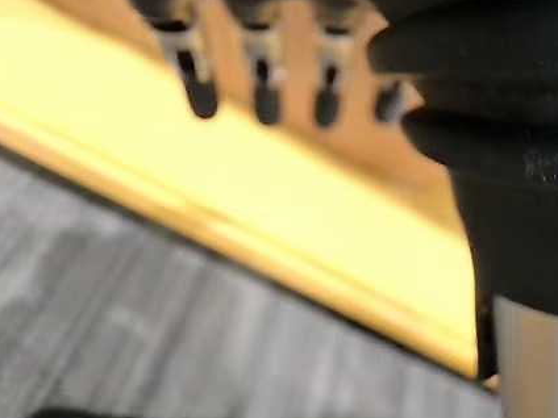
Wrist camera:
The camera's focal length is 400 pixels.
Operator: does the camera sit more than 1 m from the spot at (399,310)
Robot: no
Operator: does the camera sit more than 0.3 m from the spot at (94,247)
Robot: yes
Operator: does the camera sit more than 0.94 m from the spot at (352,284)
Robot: no
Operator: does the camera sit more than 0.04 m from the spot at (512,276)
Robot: yes
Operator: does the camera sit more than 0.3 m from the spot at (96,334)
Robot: yes
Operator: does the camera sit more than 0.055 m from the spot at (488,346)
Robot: yes
